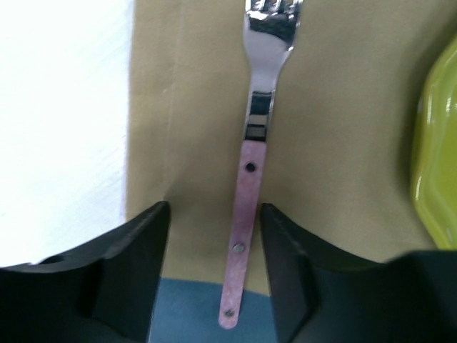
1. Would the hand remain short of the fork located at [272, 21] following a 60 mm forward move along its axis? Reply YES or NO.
NO.
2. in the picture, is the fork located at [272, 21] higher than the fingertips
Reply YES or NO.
YES.
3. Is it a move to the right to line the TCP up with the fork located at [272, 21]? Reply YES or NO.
YES.
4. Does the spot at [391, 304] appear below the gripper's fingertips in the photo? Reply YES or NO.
YES.
